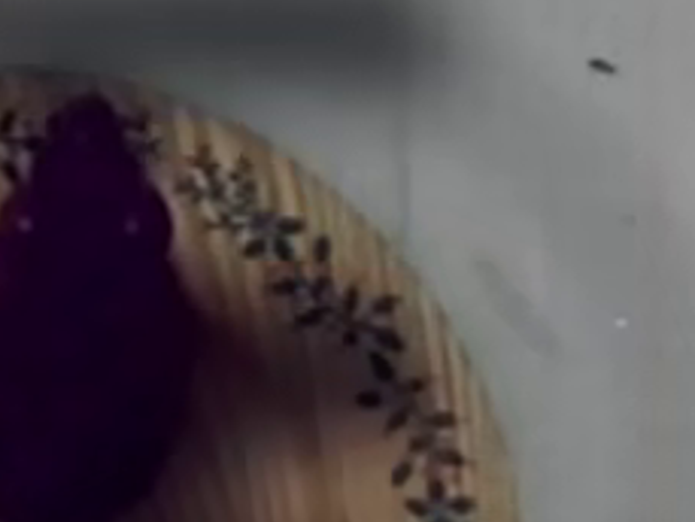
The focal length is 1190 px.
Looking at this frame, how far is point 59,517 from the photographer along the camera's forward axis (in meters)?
0.300

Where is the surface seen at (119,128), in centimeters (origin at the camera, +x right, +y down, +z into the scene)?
(-6.2, -3.7, 32.0)

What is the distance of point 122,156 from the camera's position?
1.014 feet

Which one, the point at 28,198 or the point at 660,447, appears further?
the point at 660,447

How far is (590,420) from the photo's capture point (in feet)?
1.104

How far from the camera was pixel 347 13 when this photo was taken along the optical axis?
0.335 metres

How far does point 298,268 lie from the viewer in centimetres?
32.4

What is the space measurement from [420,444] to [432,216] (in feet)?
0.209

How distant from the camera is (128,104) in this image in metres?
0.326

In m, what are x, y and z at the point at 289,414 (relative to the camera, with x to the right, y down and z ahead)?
(-0.016, 0.042, 0.326)

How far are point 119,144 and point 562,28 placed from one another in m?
0.132

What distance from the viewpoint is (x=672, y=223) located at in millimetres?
338

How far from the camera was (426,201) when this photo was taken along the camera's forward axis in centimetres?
33.5

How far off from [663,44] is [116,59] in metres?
0.160

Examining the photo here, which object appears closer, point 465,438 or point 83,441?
point 83,441

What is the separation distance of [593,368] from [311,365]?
0.083 m

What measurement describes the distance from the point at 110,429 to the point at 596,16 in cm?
18.2

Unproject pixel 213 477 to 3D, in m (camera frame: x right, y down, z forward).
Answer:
(-0.037, 0.061, 0.328)

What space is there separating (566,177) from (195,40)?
0.113 meters

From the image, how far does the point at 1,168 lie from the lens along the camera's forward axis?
0.324m

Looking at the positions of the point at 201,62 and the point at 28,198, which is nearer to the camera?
the point at 28,198
